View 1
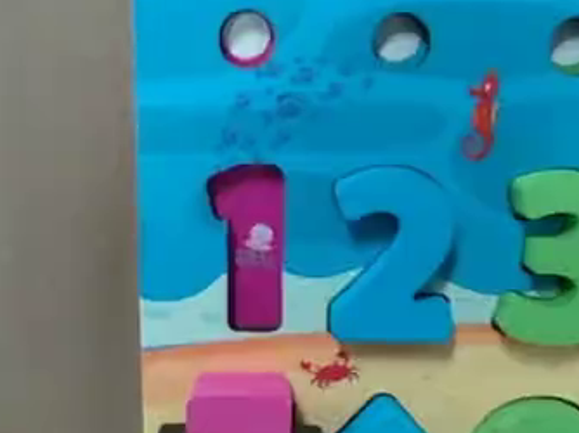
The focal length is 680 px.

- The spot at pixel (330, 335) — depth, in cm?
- 15.3 centimeters.
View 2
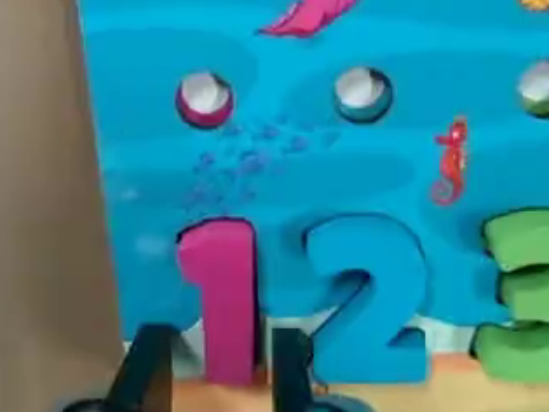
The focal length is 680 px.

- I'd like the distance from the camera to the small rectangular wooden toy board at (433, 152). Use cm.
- 14.0 centimeters.
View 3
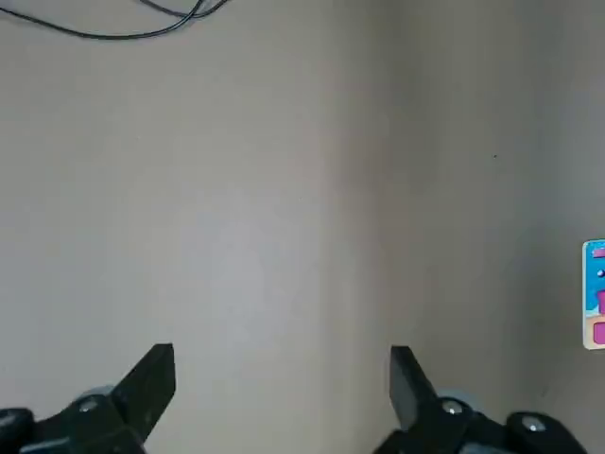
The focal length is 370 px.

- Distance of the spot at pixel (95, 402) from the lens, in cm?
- 9.8 centimeters.
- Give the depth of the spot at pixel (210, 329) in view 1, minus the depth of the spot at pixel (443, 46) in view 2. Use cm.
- 2.1 centimeters.
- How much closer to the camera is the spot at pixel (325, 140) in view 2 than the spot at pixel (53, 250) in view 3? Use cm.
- 44.5 centimeters.
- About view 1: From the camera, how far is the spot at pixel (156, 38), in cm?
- 14.2 centimeters.
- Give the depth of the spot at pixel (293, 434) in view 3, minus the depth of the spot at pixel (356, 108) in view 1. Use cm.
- 47.8 centimeters.
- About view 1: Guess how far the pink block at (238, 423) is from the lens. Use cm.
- 14.5 centimeters.
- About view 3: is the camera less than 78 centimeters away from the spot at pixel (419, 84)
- Yes.
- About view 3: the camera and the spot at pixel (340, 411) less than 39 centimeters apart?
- No.
